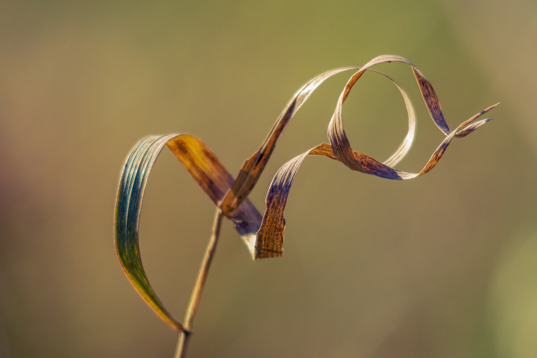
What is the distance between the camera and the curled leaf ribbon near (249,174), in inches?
Roughly 3.9 inches from the viewpoint.
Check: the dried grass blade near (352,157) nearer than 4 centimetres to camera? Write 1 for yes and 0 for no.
0
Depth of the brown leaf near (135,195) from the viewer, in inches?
It's about 3.6 inches away.
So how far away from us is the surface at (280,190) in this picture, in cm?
Its depth is about 9.3 centimetres.
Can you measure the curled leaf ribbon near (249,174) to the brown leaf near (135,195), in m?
I get 0.026 metres.
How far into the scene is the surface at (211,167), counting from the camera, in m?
Maybe 0.114 metres.
